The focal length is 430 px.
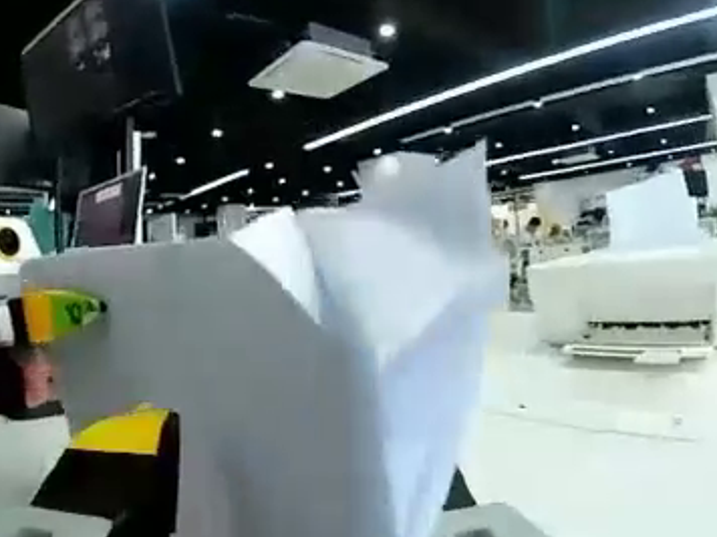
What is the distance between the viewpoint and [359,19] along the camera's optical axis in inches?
122.57

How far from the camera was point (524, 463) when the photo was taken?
33.7 cm

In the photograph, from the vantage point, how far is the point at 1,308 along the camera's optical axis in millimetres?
177

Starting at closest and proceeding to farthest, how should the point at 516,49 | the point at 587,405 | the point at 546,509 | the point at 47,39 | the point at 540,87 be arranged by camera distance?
1. the point at 546,509
2. the point at 587,405
3. the point at 47,39
4. the point at 516,49
5. the point at 540,87

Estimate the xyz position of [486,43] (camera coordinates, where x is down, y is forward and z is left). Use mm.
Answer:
(-2116, 3634, -1379)

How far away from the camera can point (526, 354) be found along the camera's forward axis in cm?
69.2

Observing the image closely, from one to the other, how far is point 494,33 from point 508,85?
1.379m

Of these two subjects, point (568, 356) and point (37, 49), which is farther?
point (37, 49)

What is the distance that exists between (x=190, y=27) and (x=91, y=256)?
3.491m

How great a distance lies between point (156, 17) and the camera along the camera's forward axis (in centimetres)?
63.3

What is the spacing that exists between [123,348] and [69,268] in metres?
0.065

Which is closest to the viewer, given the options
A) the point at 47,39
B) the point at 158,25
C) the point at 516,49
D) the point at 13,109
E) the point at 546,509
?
the point at 546,509

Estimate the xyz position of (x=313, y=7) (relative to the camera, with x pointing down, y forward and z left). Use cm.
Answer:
(-204.7, 288.2, 25.9)

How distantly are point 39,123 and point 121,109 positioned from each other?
0.387 m

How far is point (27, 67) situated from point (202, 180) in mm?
4521

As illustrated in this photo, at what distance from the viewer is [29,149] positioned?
127.0cm

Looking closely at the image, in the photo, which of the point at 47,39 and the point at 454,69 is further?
the point at 454,69

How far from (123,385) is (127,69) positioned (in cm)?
76.9

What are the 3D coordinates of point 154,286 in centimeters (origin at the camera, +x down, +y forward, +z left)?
(0.9, 16.5, 8.6)

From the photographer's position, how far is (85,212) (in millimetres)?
884

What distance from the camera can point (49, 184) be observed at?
1366 mm

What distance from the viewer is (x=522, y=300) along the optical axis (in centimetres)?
555.2
